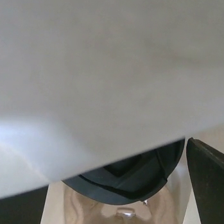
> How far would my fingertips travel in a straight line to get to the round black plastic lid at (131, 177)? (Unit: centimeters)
The distance separating the round black plastic lid at (131, 177) from the fingertips is 3.3 cm.
